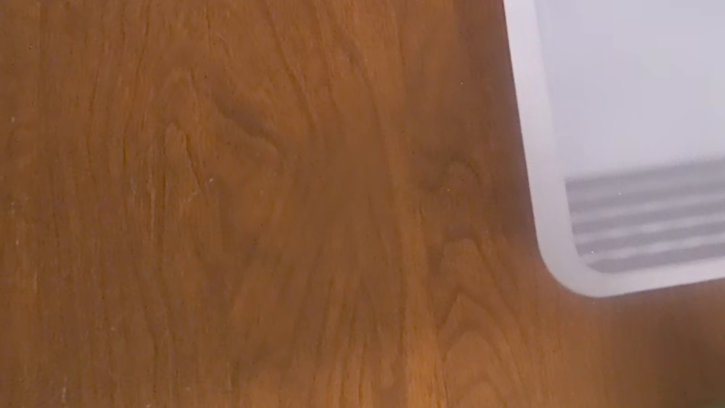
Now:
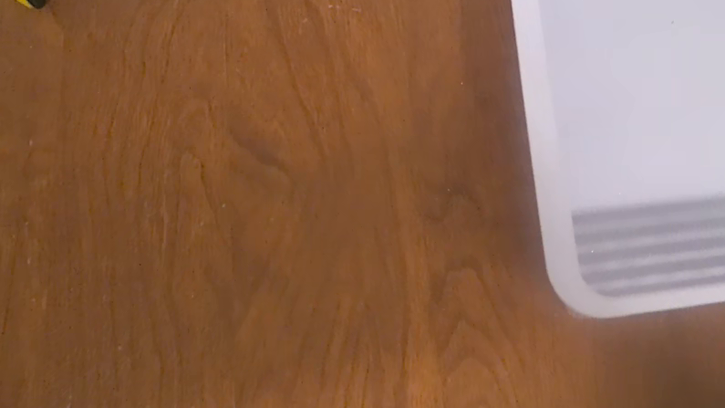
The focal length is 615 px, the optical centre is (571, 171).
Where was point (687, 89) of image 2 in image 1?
[698, 41]
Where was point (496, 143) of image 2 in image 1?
[493, 105]
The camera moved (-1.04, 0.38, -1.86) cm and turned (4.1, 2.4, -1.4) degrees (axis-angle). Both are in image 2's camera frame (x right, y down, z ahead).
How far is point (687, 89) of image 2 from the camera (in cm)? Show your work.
In image 1: (698, 41)
Lens distortion: small, but non-square pixels can throw off triangulation
Depth by eye ≈ 32.3 cm
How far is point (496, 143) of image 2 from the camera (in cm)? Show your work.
In image 1: (493, 105)
Lens distortion: small
With the camera's turn undone = (493, 105) rotated by (-4.1, -2.4, 1.4) degrees = (468, 147)
Parallax in x = 468 - 496 = -28 px
Pixels from centre = 468 - 571 = -103 px
Depth = (focal length × move right - pixels from centre × move ahead) / parallax = (615 × (-1.04) - (-103) × (-1.86)) / (-28) = (-639.6 - 191.58) / (-28) = -831.18 / (-28) = 29.7 cm
